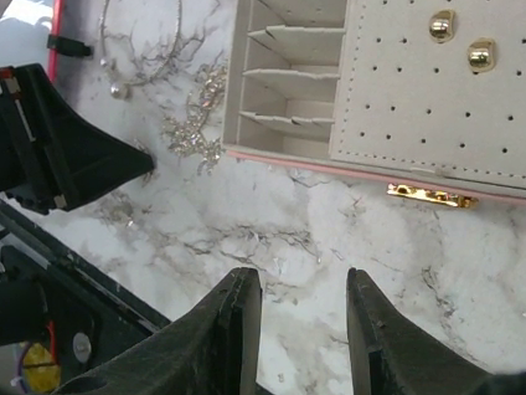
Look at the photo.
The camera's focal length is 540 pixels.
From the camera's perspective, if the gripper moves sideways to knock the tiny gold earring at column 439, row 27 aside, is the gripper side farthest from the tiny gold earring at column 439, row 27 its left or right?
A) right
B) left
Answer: B
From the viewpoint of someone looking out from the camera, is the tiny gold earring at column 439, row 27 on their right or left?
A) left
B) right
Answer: B
